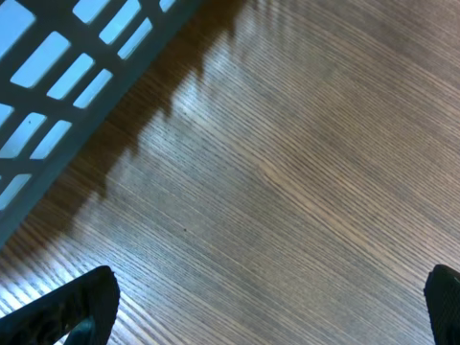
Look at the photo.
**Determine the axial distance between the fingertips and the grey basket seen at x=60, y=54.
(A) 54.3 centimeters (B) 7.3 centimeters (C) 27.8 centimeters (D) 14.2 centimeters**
B

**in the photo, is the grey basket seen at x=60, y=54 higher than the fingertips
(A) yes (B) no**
A

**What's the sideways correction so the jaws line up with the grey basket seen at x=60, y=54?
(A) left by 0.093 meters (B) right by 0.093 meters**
A

